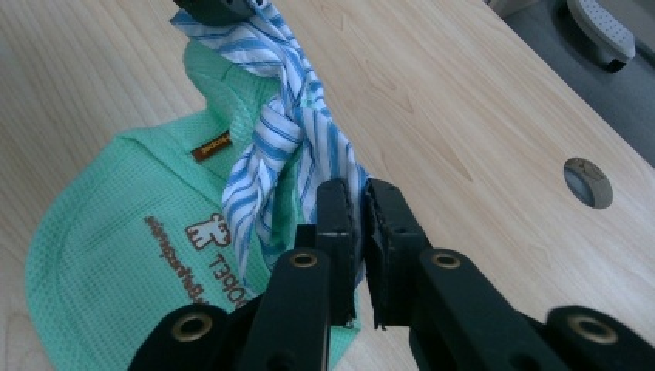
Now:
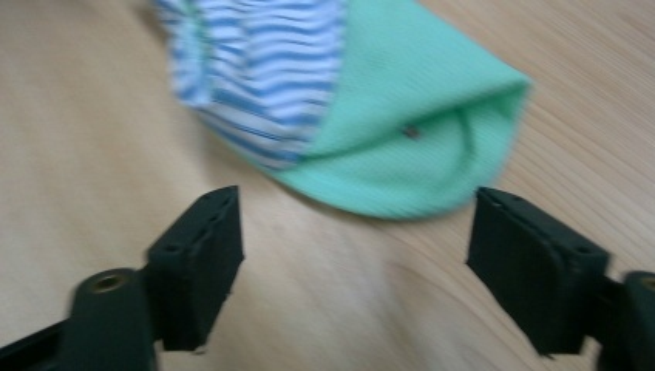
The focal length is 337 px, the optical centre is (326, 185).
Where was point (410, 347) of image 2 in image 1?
out of view
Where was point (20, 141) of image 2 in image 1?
out of view
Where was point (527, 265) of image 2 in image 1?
on the gripper
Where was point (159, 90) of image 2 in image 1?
out of view
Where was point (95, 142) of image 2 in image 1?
out of view
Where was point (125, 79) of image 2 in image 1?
out of view
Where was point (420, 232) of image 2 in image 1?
out of view
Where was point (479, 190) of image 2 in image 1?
on the gripper
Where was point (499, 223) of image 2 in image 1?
on the gripper
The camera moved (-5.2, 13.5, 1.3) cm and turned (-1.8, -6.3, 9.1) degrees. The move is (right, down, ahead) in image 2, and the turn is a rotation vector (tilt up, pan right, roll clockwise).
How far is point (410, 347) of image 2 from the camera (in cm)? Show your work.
Match in image 1: out of view, so can't triangulate
Estimated depth ~ 12.0 cm
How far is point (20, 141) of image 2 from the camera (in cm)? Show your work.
Match in image 1: out of view, so can't triangulate
Estimated depth ~ 14.4 cm
